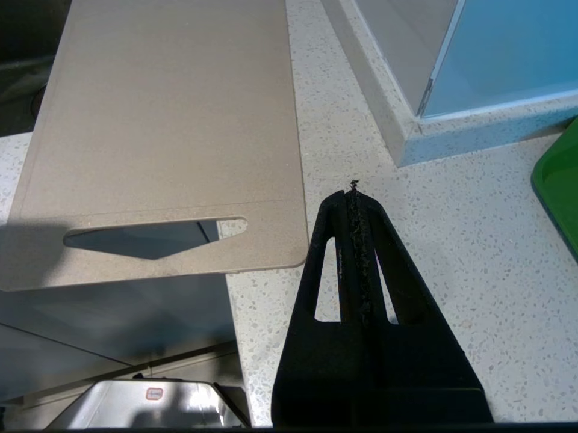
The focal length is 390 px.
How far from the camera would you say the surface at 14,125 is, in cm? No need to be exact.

68 centimeters

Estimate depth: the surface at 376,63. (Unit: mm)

358 millimeters

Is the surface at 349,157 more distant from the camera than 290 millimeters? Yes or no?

yes

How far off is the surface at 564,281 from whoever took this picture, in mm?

304 millimeters

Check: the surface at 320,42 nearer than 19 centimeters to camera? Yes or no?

no

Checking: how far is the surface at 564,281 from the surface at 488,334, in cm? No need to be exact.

8 centimeters

